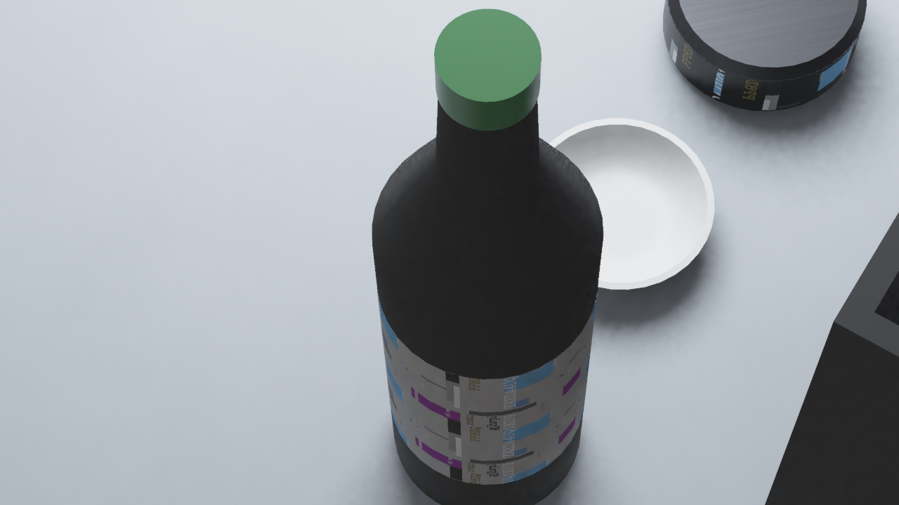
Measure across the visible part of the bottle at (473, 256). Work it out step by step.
Real size ≈ 7.3 cm
Edge pixels: (373, 256), (600, 256)
Size in pixels = 600 - 373 = 227 px
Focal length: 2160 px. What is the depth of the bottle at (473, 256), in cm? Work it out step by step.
Depth = focal length · real size / size in pixels = 2160 · 7.3 / 227 = 69.5 cm
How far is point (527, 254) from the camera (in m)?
0.671
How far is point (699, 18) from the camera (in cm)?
91.5
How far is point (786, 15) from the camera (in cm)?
91.5
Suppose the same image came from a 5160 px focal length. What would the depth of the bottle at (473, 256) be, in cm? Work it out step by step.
Depth = focal length · real size / size in pixels = 5160 · 7.3 / 227 = 165.9 cm
